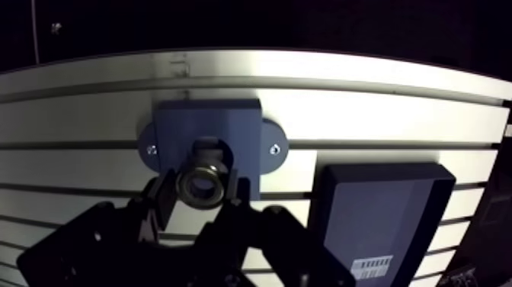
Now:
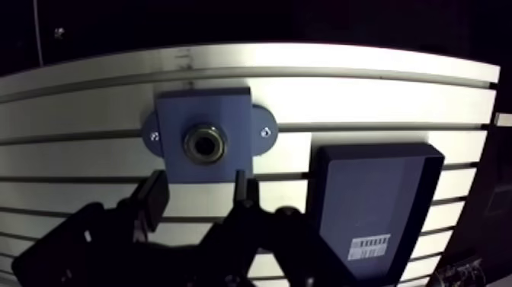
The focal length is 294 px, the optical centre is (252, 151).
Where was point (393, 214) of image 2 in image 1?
[397, 235]
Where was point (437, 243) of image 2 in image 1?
[440, 263]
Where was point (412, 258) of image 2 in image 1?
[415, 277]
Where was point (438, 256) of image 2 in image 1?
[439, 276]
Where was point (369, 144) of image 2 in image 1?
[377, 164]
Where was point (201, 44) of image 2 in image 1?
[199, 49]
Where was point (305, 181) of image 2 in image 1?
[308, 201]
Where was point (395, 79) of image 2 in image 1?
[409, 95]
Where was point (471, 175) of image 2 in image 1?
[478, 195]
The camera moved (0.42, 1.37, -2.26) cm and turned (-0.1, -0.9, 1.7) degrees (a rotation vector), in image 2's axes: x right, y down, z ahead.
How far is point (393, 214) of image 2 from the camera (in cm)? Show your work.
Same point in image 1: (397, 235)
Lens distortion: too large to triangulate
Depth ≈ 29.7 cm
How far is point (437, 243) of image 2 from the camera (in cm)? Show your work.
Same point in image 1: (440, 263)
Lens distortion: too large to triangulate
Depth ≈ 33.7 cm
